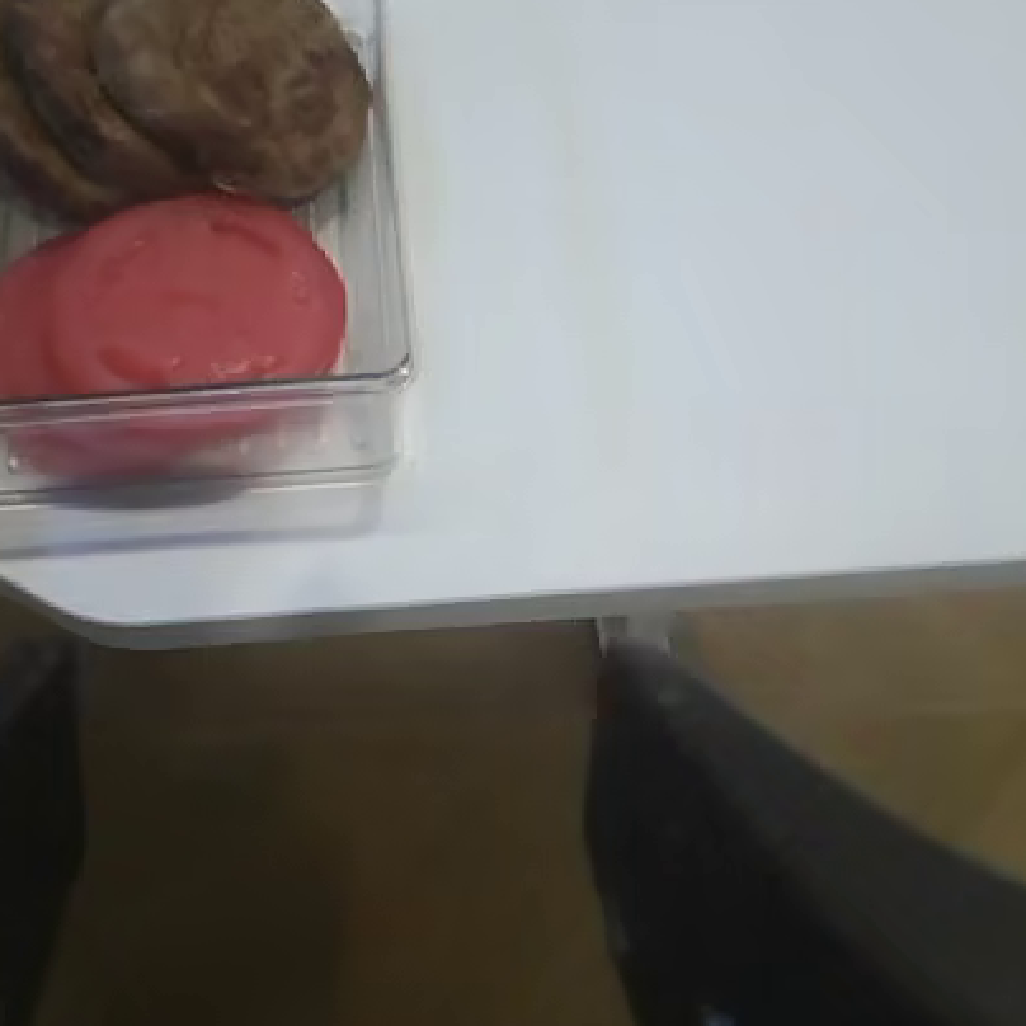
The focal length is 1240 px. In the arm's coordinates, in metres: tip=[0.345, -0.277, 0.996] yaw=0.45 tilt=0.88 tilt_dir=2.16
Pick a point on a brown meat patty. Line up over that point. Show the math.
Brown meat patty: at (54, 13)
Spot straight below the gripper: (454, 968)
Gap right in the image ~ -0.099 m
Gap up in the image ~ 0.244 m
Image right, in the arm's axes = (cos(yaw), sin(yaw)) = (cos(0.45), sin(0.45)) = (0.900, 0.435)
Image up, in the arm's axes = (-sin(yaw), cos(yaw)) = (-0.435, 0.900)
Move = gap right * image right + gap up * image up = -0.099 * (0.900, 0.435) + 0.244 * (-0.435, 0.900) = (-0.195, 0.177) m
New position = tip + move = (0.345, -0.277) + (-0.195, 0.177) = (0.150, -0.100) m
Distance to move = sqrt((-0.195)**2 + 0.177**2) = 0.263 m
Already lined up (within 0.02 m)? 0.263 >= 0.02, so no
